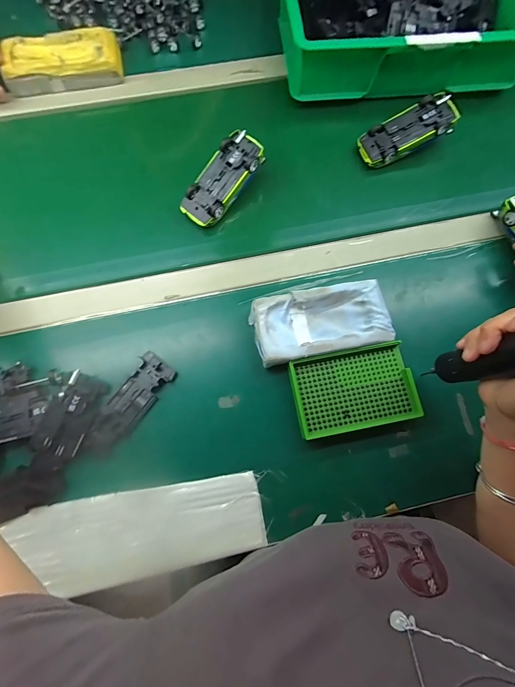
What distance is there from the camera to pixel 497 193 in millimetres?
418

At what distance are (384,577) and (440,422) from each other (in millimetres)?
207

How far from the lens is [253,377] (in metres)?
0.38

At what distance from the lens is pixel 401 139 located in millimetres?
434

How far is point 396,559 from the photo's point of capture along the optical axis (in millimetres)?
234

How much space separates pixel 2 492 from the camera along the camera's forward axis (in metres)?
0.32

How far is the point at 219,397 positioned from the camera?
370 mm

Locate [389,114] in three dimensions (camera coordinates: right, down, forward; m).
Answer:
(0.195, -0.337, 0.452)

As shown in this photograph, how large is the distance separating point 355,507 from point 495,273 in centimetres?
37.6

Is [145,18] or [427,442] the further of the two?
[145,18]

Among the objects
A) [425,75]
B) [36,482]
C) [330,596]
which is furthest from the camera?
[425,75]

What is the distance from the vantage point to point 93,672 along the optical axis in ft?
0.51

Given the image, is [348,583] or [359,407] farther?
[359,407]

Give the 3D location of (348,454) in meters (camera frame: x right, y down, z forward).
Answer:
(0.107, 0.130, 0.359)

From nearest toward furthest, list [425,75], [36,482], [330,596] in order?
[330,596] → [36,482] → [425,75]

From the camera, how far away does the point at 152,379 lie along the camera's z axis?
36.5cm

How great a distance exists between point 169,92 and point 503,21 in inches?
20.96

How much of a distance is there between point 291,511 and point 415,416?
17.6 centimetres

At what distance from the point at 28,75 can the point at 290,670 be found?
73.1 cm

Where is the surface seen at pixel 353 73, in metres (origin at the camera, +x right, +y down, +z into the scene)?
(0.140, -0.390, 0.443)

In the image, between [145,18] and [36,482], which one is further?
[145,18]

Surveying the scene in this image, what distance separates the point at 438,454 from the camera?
0.36m

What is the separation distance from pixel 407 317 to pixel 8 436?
49.2cm
